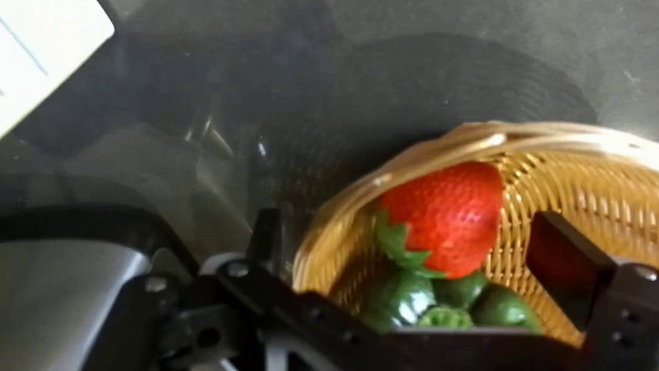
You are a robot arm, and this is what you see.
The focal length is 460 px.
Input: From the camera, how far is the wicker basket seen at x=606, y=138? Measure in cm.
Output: About 13.3 centimeters from the camera.
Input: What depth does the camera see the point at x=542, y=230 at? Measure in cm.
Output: 15.3 centimeters.
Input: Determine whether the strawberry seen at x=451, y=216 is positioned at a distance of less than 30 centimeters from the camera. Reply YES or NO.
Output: YES
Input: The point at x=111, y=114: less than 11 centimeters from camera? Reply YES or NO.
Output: NO
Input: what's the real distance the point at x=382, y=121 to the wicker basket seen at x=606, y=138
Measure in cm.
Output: They're about 7.9 centimeters apart.
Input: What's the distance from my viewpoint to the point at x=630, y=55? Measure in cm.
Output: Looks like 16.3 centimeters.
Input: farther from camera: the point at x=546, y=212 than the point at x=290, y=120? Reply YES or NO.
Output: NO
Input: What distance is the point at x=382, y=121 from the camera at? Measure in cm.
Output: Estimated at 18.6 centimeters.
